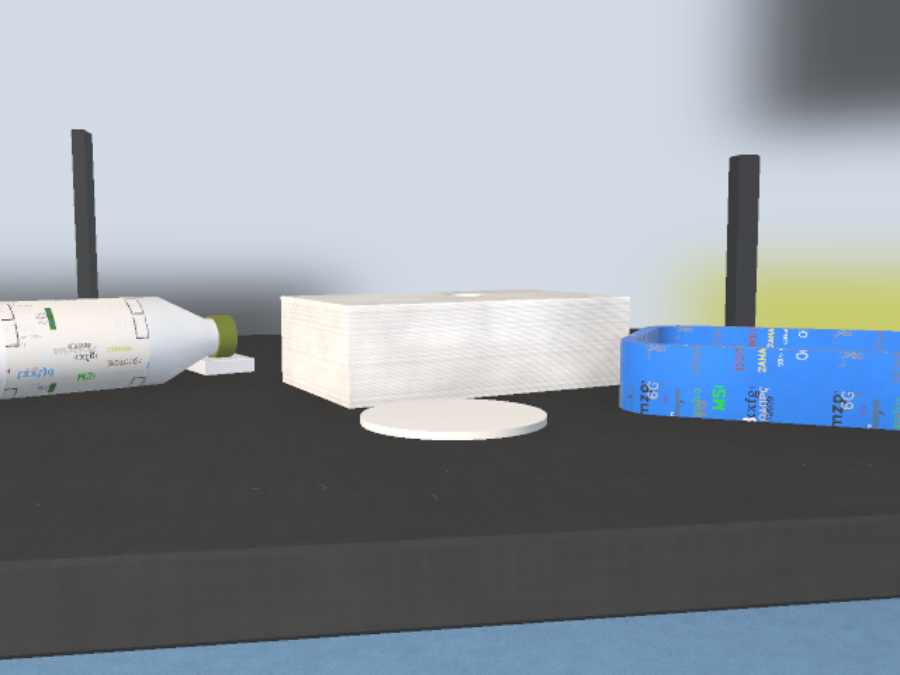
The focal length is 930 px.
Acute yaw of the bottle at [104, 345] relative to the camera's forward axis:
52°
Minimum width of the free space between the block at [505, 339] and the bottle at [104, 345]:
34 mm
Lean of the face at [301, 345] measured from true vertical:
0°
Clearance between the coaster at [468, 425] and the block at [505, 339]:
13 mm
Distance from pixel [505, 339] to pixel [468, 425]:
127 mm
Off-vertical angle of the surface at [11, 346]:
9°
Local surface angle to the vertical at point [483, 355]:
0°
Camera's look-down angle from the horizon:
6°
